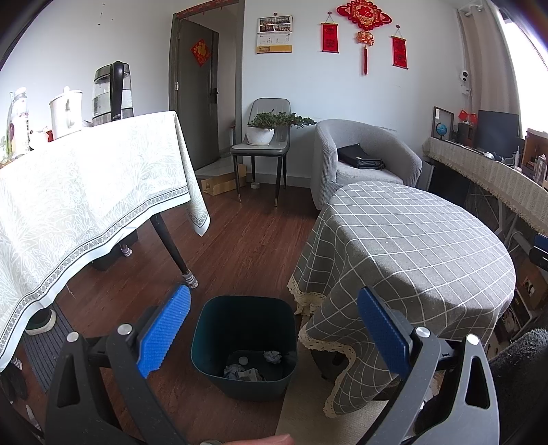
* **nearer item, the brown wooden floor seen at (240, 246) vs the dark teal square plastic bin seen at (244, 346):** The dark teal square plastic bin.
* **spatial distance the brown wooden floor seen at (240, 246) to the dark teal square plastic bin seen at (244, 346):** 0.617 meters.
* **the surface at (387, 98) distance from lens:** 1.356 meters.
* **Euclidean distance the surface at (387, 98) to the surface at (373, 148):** 0.528 meters.
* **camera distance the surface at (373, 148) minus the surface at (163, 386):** 0.980 meters.
